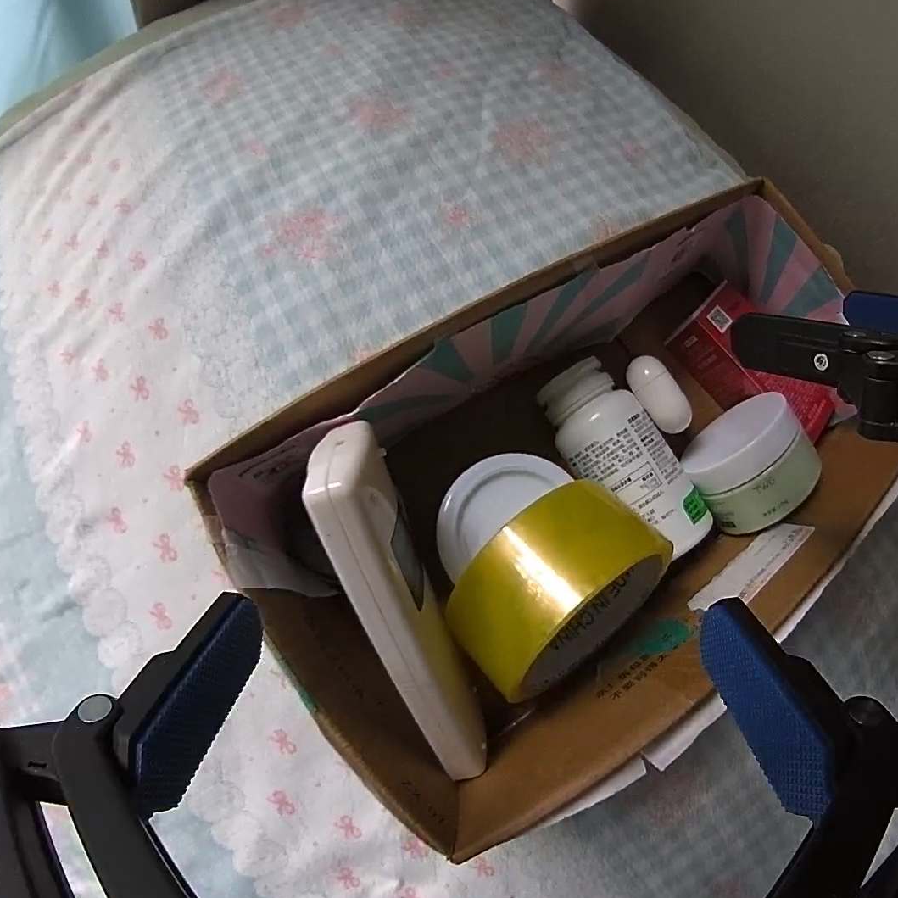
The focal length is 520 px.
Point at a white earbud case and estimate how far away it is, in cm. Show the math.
Location: (661, 394)
Opposite edges: (633, 359), (686, 429)
Size in the image = sqrt((686 - 633)^2 + (429 - 359)^2) = 88 px
Physical size: about 4.5 cm
Depth = focal length * physical size / size in the image = 520 * 4.5 / 88 = 26.6 cm
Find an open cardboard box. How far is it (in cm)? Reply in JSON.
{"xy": [568, 772], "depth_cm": 16.4}
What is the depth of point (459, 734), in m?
0.185
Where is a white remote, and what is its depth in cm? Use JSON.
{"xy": [382, 603], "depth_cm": 15.5}
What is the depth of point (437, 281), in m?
0.298
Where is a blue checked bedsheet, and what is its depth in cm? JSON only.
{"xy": [229, 229], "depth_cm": 29.2}
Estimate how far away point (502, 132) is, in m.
0.335
